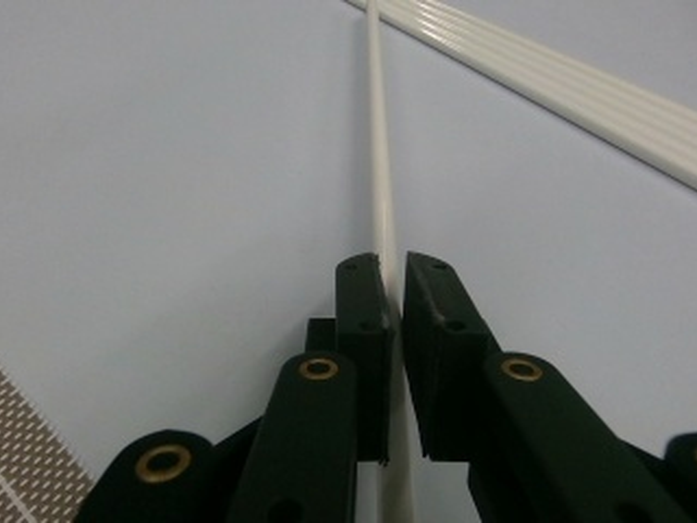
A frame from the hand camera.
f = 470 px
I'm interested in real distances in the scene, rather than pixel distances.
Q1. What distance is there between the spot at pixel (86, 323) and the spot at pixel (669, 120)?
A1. approx. 20.1 centimeters

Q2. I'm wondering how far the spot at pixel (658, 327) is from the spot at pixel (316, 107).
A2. approx. 12.9 centimeters

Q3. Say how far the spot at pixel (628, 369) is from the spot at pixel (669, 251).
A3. approx. 4.5 centimeters

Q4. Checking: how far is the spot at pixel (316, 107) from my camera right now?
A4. approx. 17.2 centimeters

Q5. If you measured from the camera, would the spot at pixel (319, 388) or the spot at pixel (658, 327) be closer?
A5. the spot at pixel (319, 388)

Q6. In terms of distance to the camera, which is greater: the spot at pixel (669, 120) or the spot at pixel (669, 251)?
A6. the spot at pixel (669, 120)

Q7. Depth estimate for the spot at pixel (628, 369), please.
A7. approx. 12.3 centimeters

